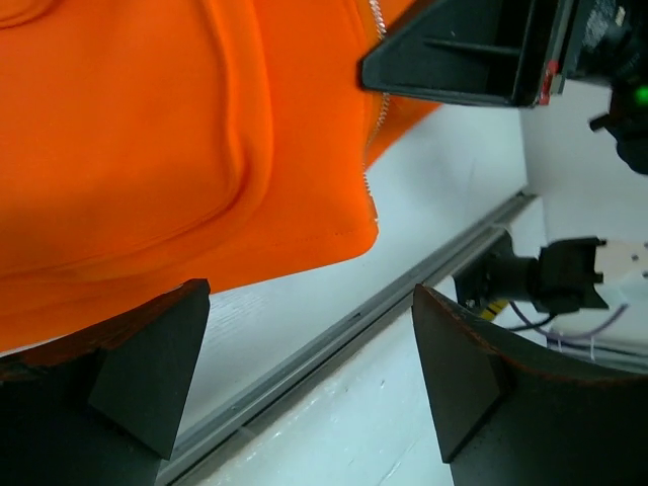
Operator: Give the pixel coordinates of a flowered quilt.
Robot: Can't see any flowered quilt.
Operator: what depth is the metal rail located at (334,339) at
Robot: Around 13.6 inches.
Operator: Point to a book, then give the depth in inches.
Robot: No book in this image.
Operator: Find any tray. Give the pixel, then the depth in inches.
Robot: Tray not visible.
Operator: Tell me if pixel (540,412) is beyond 1.1 inches from the camera. Write 1 for yes and 0 for no.
Robot: 1
Operator: Find the depth of pixel (423,345).
Robot: Around 5.1 inches.
